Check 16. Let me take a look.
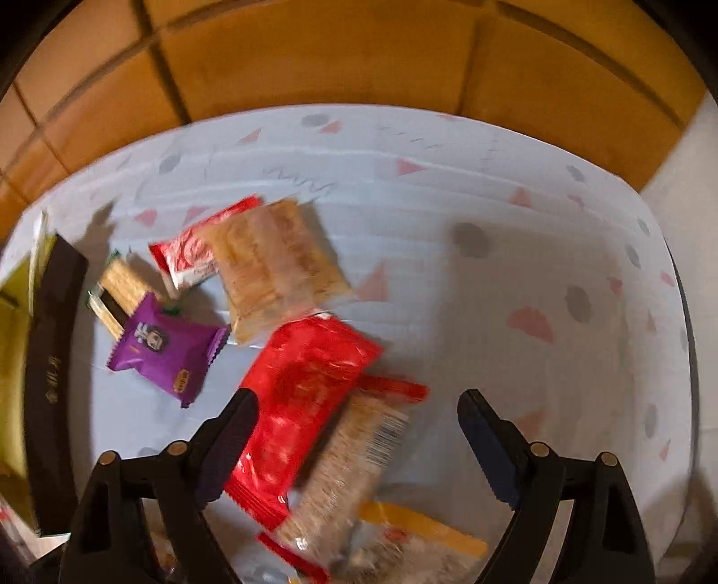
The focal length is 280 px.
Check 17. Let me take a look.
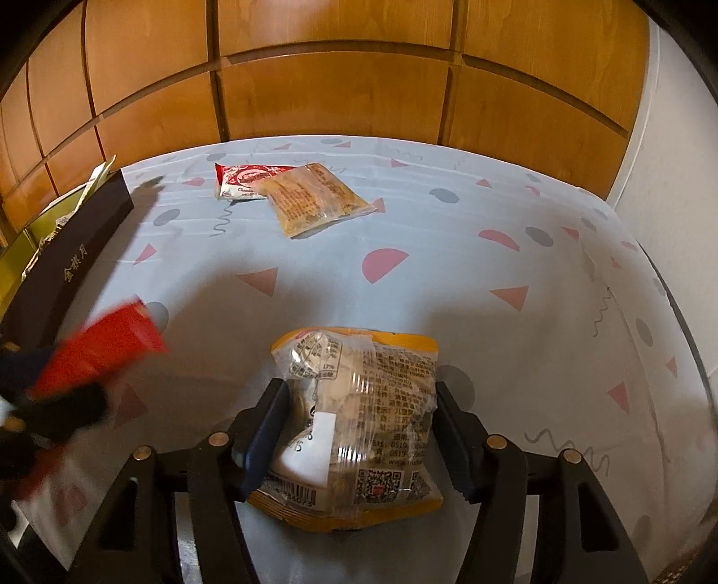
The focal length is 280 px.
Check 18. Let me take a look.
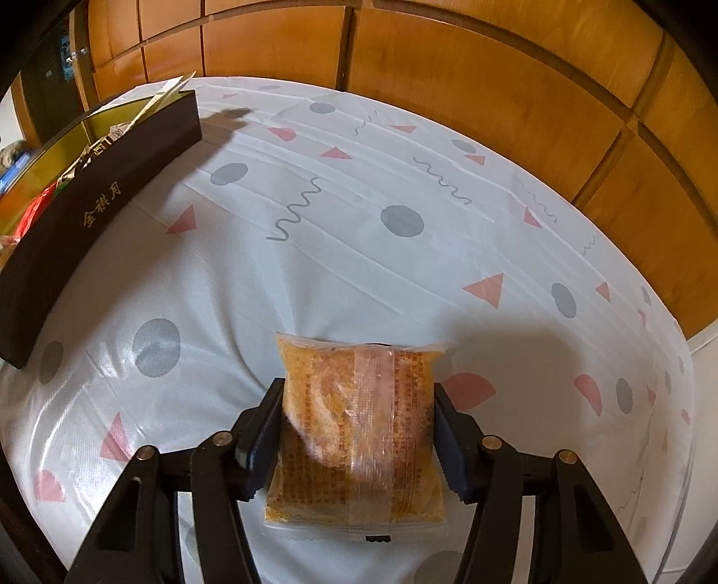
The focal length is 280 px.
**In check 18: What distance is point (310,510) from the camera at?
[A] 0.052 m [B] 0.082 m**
[B]

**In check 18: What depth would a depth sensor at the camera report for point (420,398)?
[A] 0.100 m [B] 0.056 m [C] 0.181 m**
[A]

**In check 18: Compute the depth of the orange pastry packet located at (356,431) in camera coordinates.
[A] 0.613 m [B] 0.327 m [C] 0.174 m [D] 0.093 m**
[D]

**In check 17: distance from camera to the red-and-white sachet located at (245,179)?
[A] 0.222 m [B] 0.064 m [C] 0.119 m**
[A]

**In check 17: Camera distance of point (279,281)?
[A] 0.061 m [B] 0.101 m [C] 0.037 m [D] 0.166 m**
[D]

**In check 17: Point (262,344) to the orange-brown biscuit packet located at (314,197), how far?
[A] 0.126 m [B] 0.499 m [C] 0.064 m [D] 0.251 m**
[A]

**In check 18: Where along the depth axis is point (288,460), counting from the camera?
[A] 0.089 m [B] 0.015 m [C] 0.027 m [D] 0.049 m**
[A]

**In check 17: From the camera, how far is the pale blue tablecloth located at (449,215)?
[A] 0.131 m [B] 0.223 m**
[B]

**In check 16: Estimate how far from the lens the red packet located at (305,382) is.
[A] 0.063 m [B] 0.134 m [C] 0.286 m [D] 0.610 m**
[B]

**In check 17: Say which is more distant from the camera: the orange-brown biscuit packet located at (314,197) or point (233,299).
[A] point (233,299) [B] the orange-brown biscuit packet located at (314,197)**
[B]

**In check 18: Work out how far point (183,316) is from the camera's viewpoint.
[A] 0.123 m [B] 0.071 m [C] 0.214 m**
[A]

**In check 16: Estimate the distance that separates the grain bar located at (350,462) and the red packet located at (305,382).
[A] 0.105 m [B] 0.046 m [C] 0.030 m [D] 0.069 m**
[B]

